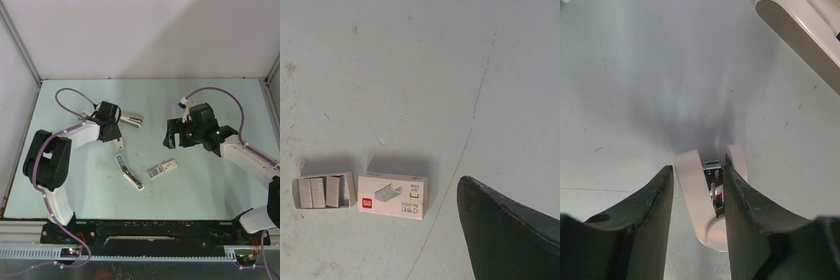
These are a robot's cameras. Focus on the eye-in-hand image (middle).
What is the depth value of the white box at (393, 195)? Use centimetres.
Around 25.9 centimetres.

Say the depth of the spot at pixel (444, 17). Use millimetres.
It's 255 millimetres away.

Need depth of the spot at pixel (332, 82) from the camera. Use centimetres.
Roughly 27.8 centimetres from the viewpoint.

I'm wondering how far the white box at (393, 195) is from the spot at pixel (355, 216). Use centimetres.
They're about 5.0 centimetres apart.

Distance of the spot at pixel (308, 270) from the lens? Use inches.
11.9 inches from the camera.

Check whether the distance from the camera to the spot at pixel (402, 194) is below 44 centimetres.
yes

